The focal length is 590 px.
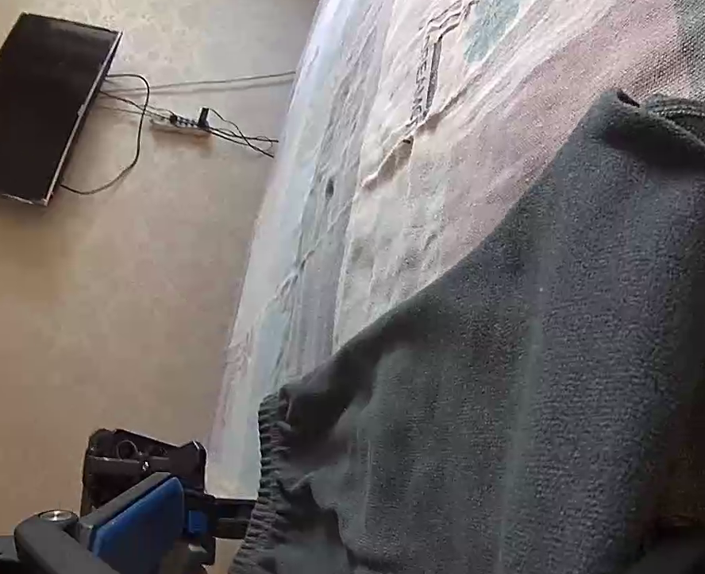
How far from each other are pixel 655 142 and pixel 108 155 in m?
2.056

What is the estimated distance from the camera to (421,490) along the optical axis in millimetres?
206

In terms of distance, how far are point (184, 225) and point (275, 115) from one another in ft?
1.825

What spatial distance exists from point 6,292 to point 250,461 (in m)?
1.386

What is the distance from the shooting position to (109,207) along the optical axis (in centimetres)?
186.0

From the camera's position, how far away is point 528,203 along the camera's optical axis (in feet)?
0.558

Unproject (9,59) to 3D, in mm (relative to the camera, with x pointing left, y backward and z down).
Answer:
(1235, -1771, -851)

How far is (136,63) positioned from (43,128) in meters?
0.465

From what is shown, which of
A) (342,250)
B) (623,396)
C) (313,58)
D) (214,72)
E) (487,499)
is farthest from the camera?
(214,72)

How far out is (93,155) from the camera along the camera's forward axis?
1.887 metres

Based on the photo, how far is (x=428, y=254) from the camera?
1.053 feet

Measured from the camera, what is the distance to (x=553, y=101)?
0.229 metres

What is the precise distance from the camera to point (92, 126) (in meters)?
1.912

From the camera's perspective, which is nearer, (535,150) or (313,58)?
(535,150)

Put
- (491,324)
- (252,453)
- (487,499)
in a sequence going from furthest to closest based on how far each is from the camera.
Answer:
1. (252,453)
2. (491,324)
3. (487,499)

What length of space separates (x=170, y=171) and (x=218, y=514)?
1.773 m

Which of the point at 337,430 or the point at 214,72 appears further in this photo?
the point at 214,72

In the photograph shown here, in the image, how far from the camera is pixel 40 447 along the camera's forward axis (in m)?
1.593

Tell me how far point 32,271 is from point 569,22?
6.133 feet

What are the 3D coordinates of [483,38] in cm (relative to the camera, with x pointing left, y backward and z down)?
(-7.6, -32.6, -14.9)

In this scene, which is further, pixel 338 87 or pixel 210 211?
pixel 210 211

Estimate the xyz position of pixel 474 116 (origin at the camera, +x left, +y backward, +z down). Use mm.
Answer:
(-65, -309, -94)

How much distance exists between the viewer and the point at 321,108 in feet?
2.754
